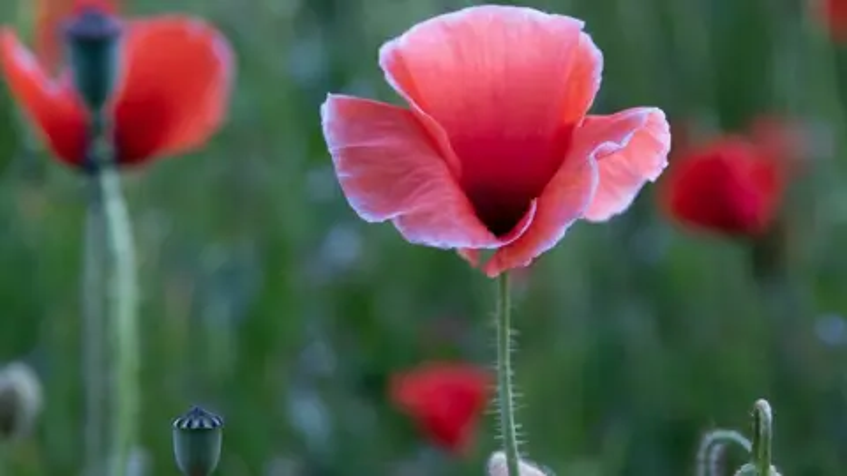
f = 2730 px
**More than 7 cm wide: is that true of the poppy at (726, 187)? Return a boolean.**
false

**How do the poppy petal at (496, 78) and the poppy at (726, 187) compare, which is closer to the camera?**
the poppy petal

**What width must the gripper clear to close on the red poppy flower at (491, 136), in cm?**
about 7.0 cm

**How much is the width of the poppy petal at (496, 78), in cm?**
about 4.4 cm

